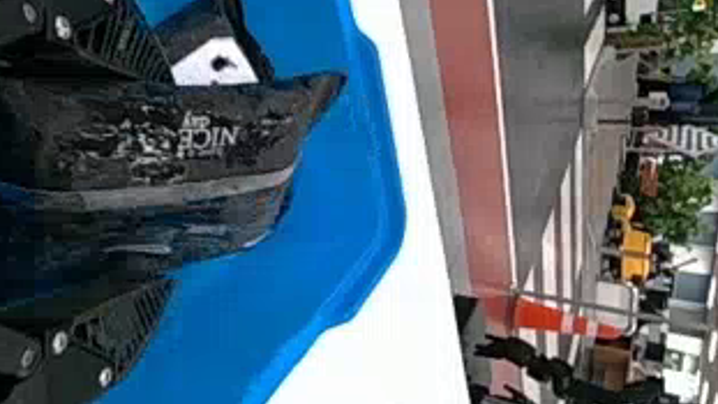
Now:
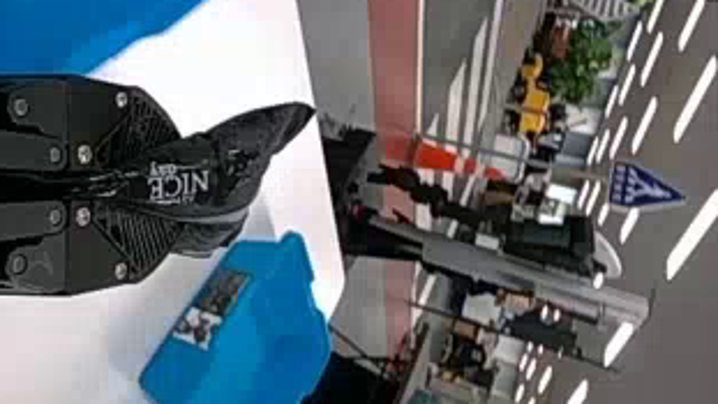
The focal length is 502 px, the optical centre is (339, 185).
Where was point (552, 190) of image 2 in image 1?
[673, 340]
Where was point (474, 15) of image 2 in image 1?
[557, 162]
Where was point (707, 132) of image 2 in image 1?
out of view
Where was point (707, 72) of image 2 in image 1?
out of view
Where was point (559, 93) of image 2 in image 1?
[660, 233]
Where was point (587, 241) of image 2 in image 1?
out of view
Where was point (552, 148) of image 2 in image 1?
[663, 292]
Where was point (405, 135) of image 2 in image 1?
[502, 293]
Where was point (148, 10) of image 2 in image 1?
[333, 294]
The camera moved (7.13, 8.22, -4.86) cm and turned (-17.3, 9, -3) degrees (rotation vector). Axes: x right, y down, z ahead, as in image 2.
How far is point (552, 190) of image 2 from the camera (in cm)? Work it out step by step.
Match in image 1: (673, 340)
Lens distortion: small
Without the rotation = (673, 340) rotated by (17.3, -9, 3) degrees = (553, 191)
Disparity in x = 553 - 552 = 1 px, too small to triangulate
Estimated depth ≈ 1131.1 cm
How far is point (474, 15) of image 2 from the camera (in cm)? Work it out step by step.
Match in image 1: (557, 162)
Lens distortion: small
Without the rotation = (557, 162) rotated by (17.3, -9, 3) degrees = (482, 18)
Disparity in x = 482 - 474 = 8 px, too small to triangulate
Estimated depth ≈ 523.1 cm
